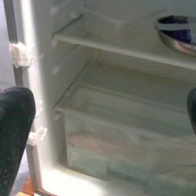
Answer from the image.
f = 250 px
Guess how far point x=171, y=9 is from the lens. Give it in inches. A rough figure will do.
23

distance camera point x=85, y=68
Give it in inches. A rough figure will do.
27

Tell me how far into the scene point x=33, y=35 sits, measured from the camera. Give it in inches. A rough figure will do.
16

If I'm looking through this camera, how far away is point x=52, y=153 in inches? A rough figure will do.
25

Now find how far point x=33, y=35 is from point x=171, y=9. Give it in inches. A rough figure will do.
14

